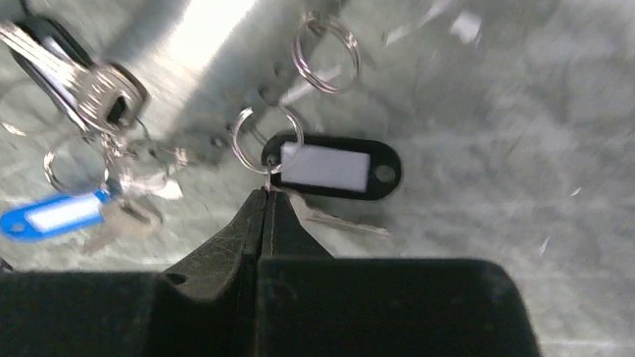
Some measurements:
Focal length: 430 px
### Estimate how far the black-framed tag at [344, 167] lies from the blue tag at [64, 213] in the physical scene. (Unit: cm)
Best guess: 13 cm.

### What distance is the blue tag at [64, 213] from the camera at, in cm?
Estimated at 19 cm.

### Give the depth of the black-framed tag at [344, 167] relative to the camera. (Unit: cm)
Somewhere near 15 cm.

